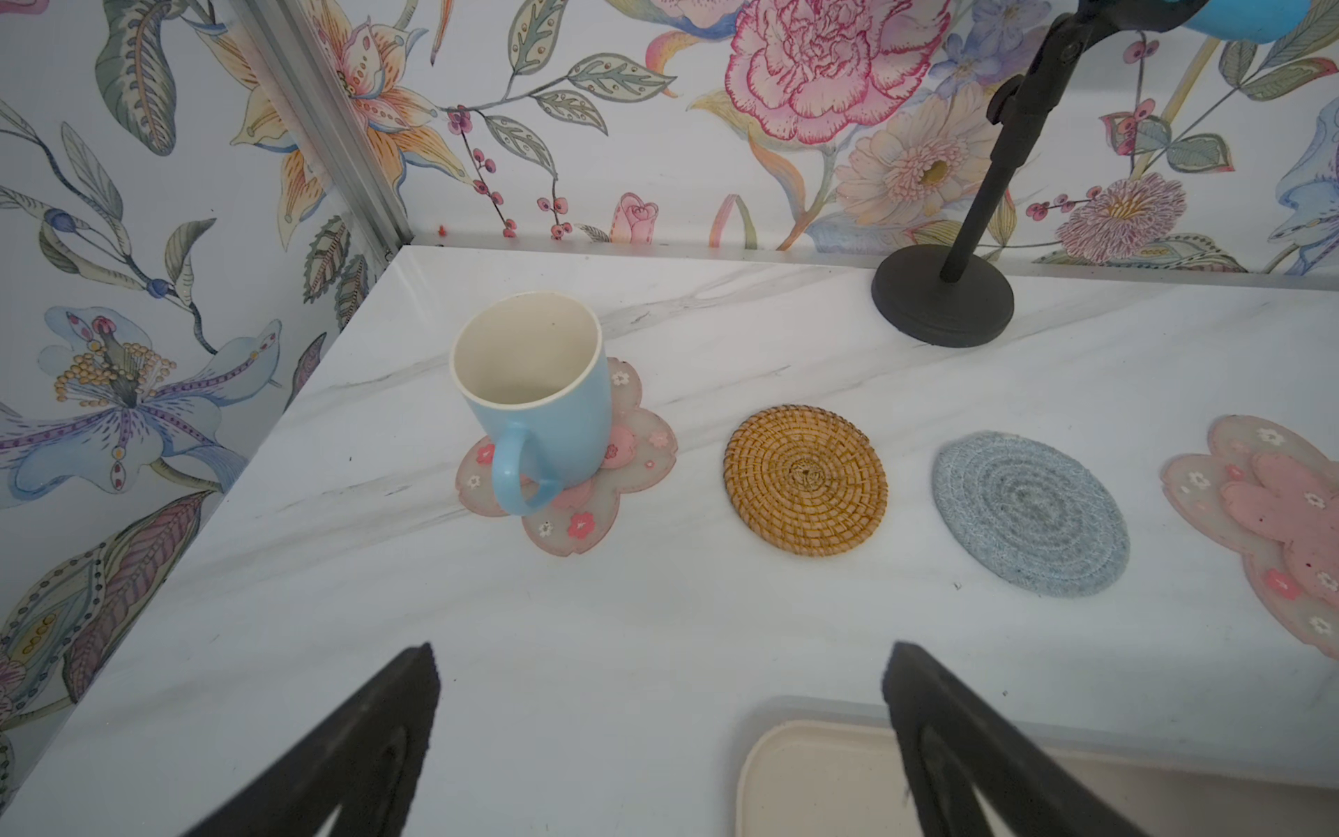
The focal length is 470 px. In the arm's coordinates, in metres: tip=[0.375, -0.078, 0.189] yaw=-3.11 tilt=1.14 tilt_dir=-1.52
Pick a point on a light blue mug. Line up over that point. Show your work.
Light blue mug: at (527, 353)
Where the gripper would land: (670, 755)
Offset right in the image ≈ -0.087 m
Offset up in the image ≈ 0.195 m
Image right, in the arm's axes = (cos(yaw), sin(yaw)) = (cos(-3.11), sin(-3.11)) = (-1.000, -0.032)
Image up, in the arm's axes = (-sin(yaw), cos(yaw)) = (0.032, -1.000)
Move = offset right · image right + offset up · image up = -0.087 · (-1.000, -0.032) + 0.195 · (0.032, -1.000) = (0.093, -0.192) m
New position = tip + move = (0.375, -0.078) + (0.093, -0.192) = (0.468, -0.270) m
Distance to move = √(0.093² + (-0.192)²) = 0.213 m
Already lined up (within 0.02 m)? 0.213 ≥ 0.02, so no
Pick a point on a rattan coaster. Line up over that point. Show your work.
Rattan coaster: at (806, 483)
Where the gripper would land: (670, 755)
Offset right in the image ≈ 0.093 m
Offset up in the image ≈ 0.139 m
Image right, in the arm's axes = (cos(yaw), sin(yaw)) = (cos(-3.11), sin(-3.11)) = (-1.000, -0.032)
Image up, in the arm's axes = (-sin(yaw), cos(yaw)) = (0.032, -1.000)
Move = offset right · image right + offset up · image up = 0.093 · (-1.000, -0.032) + 0.139 · (0.032, -1.000) = (-0.089, -0.142) m
New position = tip + move = (0.375, -0.078) + (-0.089, -0.142) = (0.286, -0.220) m
Distance to move = √((-0.089)² + (-0.142)²) = 0.168 m
Already lined up (within 0.02 m)? 0.168 ≥ 0.02, so no
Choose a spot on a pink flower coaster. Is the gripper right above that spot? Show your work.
Pink flower coaster: at (574, 524)
Where the gripper would land: (670, 755)
Offset right in the image ≈ -0.061 m
Offset up in the image ≈ 0.118 m
Image right, in the arm's axes = (cos(yaw), sin(yaw)) = (cos(-3.11), sin(-3.11)) = (-1.000, -0.032)
Image up, in the arm's axes = (-sin(yaw), cos(yaw)) = (0.032, -1.000)
Move = offset right · image right + offset up · image up = -0.061 · (-1.000, -0.032) + 0.118 · (0.032, -1.000) = (0.065, -0.116) m
New position = tip + move = (0.375, -0.078) + (0.065, -0.116) = (0.440, -0.194) m
Distance to move = √(0.065² + (-0.116)²) = 0.133 m
Lined up (within 0.02 m)? 0.133 ≥ 0.02, so no
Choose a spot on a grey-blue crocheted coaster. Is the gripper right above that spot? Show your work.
Grey-blue crocheted coaster: at (1029, 513)
Where the gripper would land: (670, 755)
Offset right in the image ≈ 0.230 m
Offset up in the image ≈ 0.115 m
Image right, in the arm's axes = (cos(yaw), sin(yaw)) = (cos(-3.11), sin(-3.11)) = (-1.000, -0.032)
Image up, in the arm's axes = (-sin(yaw), cos(yaw)) = (0.032, -1.000)
Move = offset right · image right + offset up · image up = 0.230 · (-1.000, -0.032) + 0.115 · (0.032, -1.000) = (-0.226, -0.122) m
New position = tip + move = (0.375, -0.078) + (-0.226, -0.122) = (0.149, -0.200) m
Distance to move = √((-0.226)² + (-0.122)²) = 0.257 m
Lined up (within 0.02 m)? 0.257 ≥ 0.02, so no
